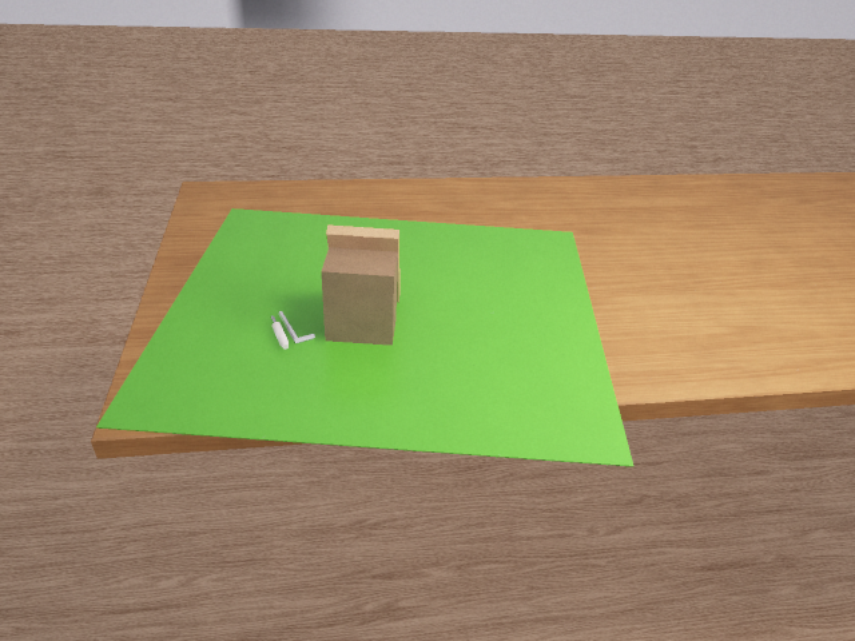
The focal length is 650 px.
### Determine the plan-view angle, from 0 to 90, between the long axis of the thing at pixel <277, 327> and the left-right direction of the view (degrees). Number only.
65

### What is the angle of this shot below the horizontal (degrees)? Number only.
37

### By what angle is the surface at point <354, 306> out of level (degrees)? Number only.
90

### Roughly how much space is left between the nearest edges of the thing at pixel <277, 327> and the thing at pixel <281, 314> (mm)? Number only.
5

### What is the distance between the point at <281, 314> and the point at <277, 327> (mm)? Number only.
31

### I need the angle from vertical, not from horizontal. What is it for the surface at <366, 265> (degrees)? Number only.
90

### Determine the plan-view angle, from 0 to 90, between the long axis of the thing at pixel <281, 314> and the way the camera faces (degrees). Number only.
31

